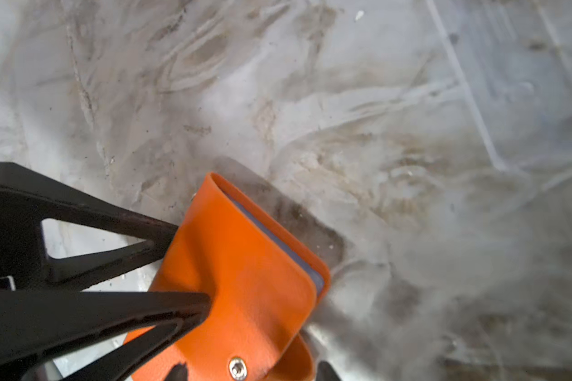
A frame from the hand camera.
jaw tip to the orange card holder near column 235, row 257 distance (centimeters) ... 4.4
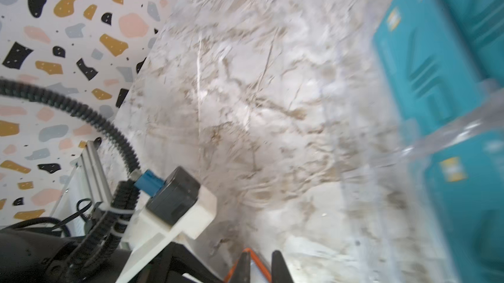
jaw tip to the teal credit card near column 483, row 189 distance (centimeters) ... 10.6
